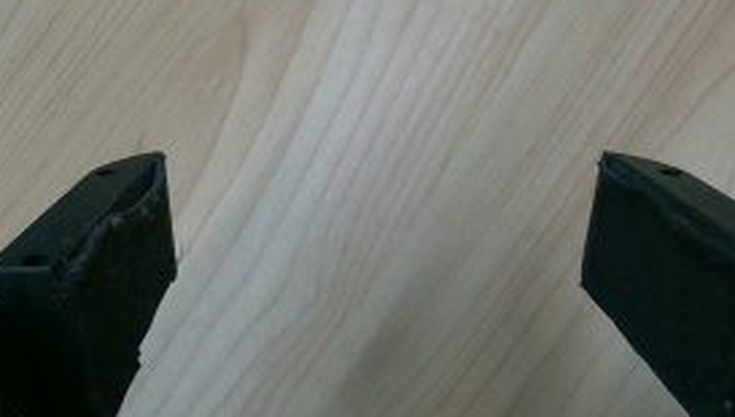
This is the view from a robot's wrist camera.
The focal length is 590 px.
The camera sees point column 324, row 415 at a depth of thirteen centimetres.
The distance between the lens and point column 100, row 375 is seven centimetres.
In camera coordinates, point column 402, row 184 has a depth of fifteen centimetres.
